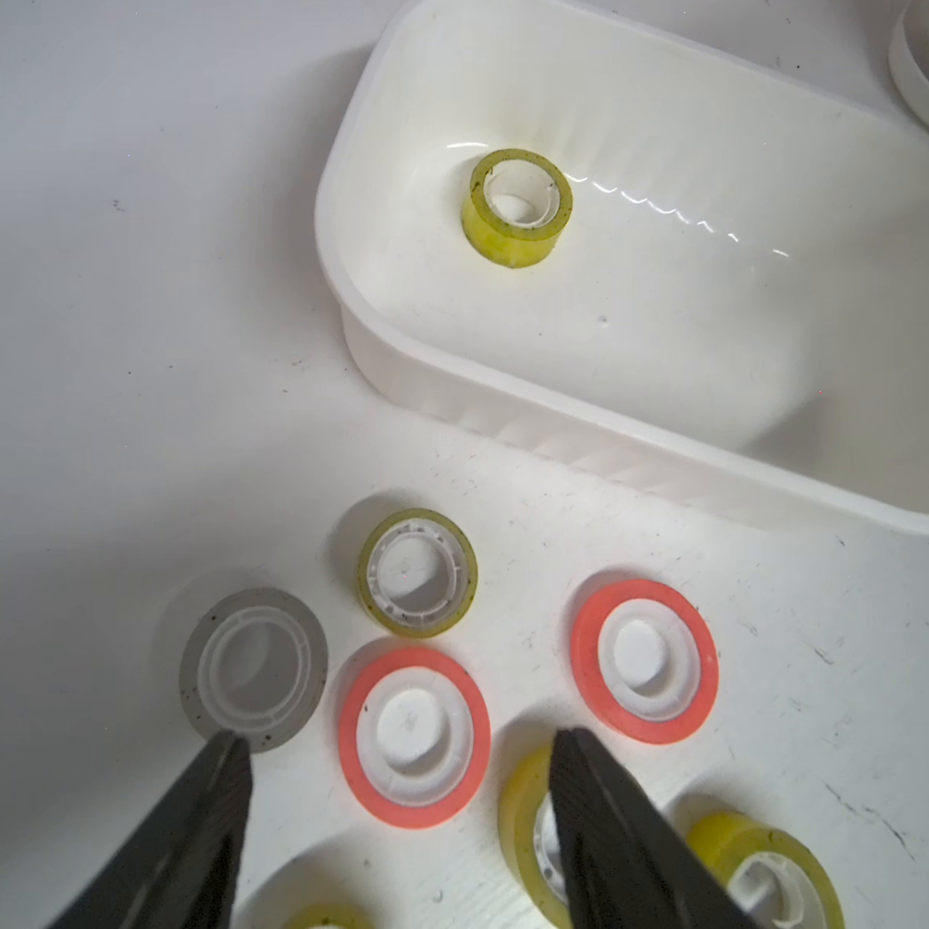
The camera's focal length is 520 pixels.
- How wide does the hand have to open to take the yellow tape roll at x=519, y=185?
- 0.044 metres
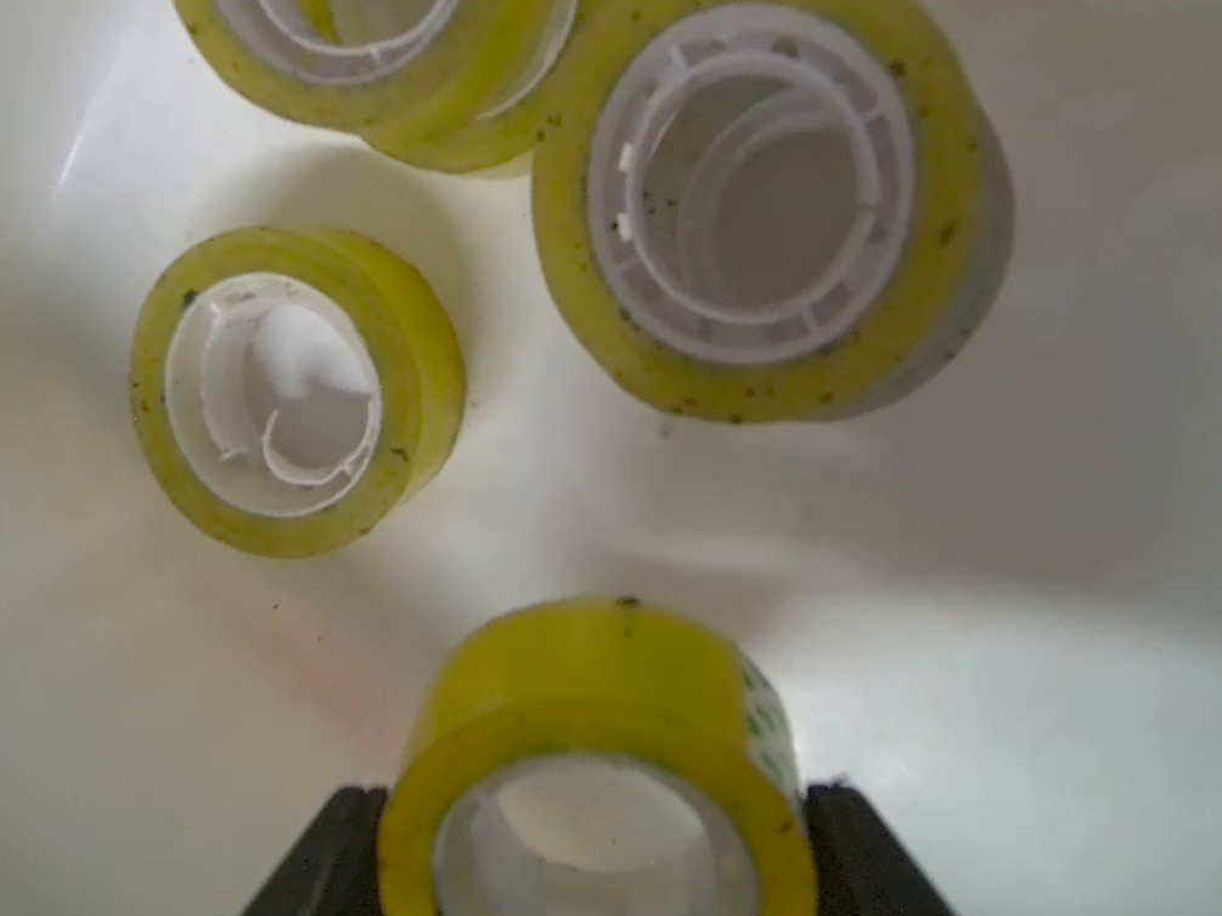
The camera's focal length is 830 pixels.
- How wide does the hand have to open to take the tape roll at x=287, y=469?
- 0.052 metres
